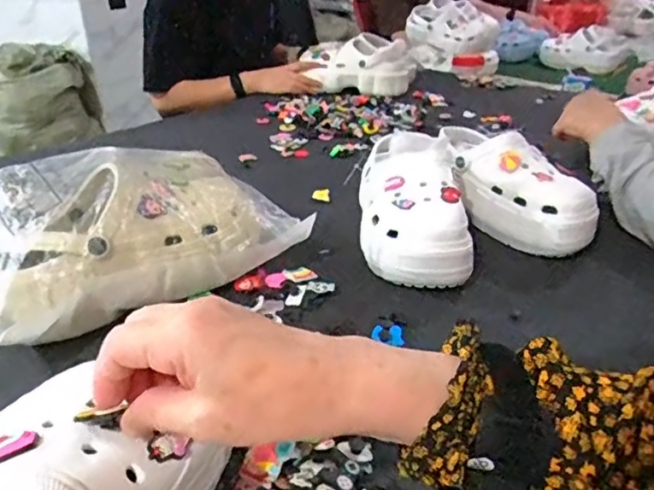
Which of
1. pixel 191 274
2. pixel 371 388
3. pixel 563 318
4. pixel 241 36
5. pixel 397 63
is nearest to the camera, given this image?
pixel 371 388

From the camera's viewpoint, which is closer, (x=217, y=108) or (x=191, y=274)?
(x=191, y=274)

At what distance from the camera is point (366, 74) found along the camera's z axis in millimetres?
1362

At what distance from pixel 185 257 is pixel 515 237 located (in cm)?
38.6

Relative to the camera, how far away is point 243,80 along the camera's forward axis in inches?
55.45

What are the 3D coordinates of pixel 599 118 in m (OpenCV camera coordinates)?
(0.370, -0.172, 0.770)

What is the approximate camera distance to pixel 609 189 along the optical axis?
755 millimetres

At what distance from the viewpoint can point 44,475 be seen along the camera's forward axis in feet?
0.830

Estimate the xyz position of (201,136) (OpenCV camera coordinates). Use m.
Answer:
(-0.335, -0.290, 1.528)

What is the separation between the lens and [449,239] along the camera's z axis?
0.578 m

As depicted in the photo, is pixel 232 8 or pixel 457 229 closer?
pixel 457 229

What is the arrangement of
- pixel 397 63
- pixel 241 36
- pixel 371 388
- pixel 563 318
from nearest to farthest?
pixel 371 388
pixel 563 318
pixel 397 63
pixel 241 36

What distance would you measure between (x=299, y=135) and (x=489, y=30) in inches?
50.34

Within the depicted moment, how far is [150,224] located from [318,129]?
2.041 ft

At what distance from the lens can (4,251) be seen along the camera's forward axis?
0.509m

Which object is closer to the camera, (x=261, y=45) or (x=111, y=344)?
(x=111, y=344)

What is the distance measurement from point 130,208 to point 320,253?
23.3cm

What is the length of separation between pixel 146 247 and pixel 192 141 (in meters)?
1.037

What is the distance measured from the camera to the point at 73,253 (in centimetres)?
51.2

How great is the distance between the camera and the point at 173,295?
57.2 centimetres

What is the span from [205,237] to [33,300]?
163mm

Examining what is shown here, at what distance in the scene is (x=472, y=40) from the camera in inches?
75.15

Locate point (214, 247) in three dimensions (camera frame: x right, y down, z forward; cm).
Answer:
(-11.4, 0.3, 57.9)
